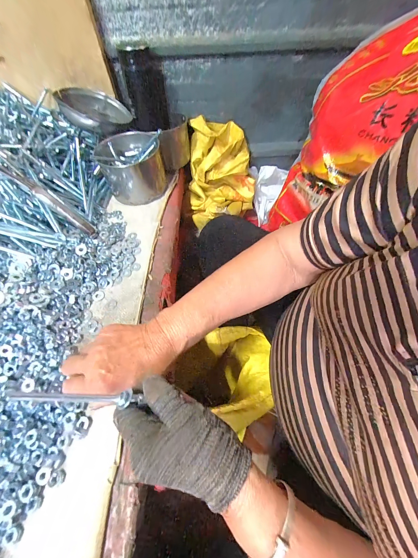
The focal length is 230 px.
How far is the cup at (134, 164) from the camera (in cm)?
50.9
